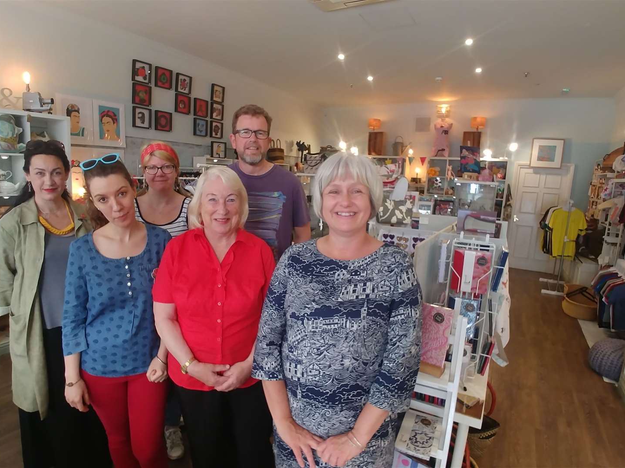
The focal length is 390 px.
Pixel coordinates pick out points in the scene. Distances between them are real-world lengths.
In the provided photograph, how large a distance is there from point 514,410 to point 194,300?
274cm

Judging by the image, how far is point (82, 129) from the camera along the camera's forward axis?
3910 mm

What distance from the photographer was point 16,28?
3308 mm

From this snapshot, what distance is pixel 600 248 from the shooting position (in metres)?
5.90

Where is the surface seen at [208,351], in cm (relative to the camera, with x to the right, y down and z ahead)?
(-38, 42, 138)

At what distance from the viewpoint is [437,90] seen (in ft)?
22.4

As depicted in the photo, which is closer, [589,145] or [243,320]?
[243,320]

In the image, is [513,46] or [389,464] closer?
[389,464]

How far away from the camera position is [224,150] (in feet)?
19.1

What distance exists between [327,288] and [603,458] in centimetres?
257

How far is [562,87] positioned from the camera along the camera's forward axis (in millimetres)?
6368

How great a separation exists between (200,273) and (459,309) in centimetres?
91

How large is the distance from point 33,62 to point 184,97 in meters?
1.83

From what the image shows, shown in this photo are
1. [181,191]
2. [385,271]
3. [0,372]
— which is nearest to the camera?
[385,271]

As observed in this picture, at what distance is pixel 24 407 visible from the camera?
1.67 metres

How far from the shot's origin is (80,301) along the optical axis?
4.69 feet

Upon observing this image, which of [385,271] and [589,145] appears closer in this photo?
[385,271]

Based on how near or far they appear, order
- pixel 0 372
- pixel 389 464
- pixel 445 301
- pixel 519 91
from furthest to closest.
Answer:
pixel 519 91, pixel 0 372, pixel 445 301, pixel 389 464

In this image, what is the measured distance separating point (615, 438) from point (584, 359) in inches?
52.1

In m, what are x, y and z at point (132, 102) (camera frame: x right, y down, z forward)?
(-2.10, -1.53, 4.42)

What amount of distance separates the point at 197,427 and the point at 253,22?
3.73 metres

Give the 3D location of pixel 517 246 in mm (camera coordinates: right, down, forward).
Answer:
(3974, 250, 7958)

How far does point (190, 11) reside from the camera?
3617 millimetres
